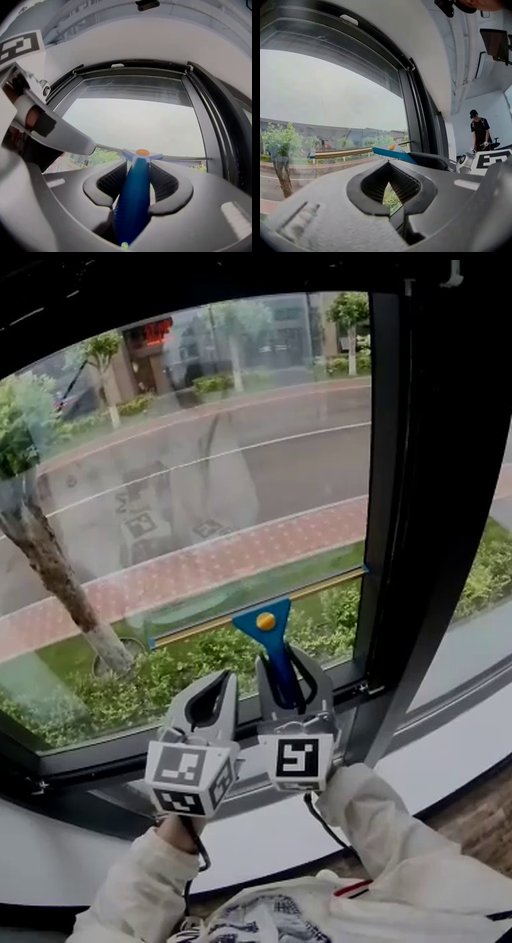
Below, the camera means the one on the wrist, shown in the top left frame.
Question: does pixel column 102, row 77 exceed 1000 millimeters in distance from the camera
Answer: no

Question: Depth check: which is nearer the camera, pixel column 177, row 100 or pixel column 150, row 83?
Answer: pixel column 177, row 100

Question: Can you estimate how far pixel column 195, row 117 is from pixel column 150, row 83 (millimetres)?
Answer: 289 millimeters

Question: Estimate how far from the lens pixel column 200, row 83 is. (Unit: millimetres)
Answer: 179 millimeters

